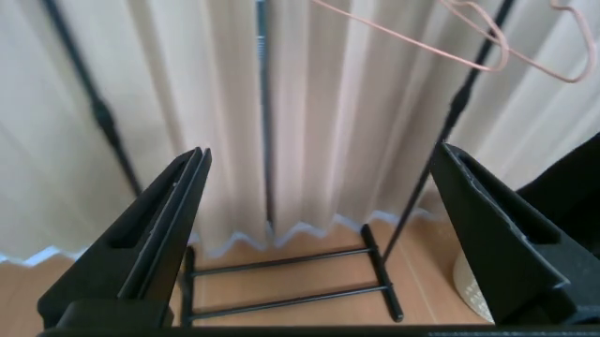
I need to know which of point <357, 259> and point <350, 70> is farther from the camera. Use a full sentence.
Checking point <357, 259> against point <350, 70>, the farther from the camera turns out to be point <357, 259>.
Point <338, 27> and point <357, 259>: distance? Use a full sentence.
Point <338, 27> and point <357, 259> are 94.1 centimetres apart.
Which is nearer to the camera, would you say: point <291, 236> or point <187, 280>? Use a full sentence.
Comparing point <291, 236> and point <187, 280>, the smaller distance from the camera belongs to point <187, 280>.
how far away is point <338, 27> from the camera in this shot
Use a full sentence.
The depth of point <338, 27> is 72.2 centimetres.
